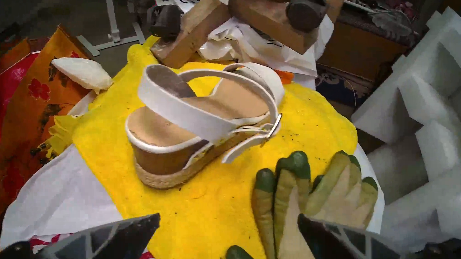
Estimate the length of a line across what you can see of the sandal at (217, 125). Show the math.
Real span ~ 12.0 cm
Opposite edges: (125, 127), (279, 124)
Span in pixels = sqrt((279 - 125)**2 + (127 - 124)**2) = 154 px
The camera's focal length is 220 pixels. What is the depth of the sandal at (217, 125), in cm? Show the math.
Depth = focal length * real span / span in pixels = 220 * 12.0 / 154 = 17.1 cm
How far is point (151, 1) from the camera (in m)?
2.166
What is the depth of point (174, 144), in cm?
16.8
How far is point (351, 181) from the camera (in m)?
0.230
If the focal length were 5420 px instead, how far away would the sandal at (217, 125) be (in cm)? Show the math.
Depth = focal length * real span / span in pixels = 5420 * 12.0 / 154 = 422.3 cm
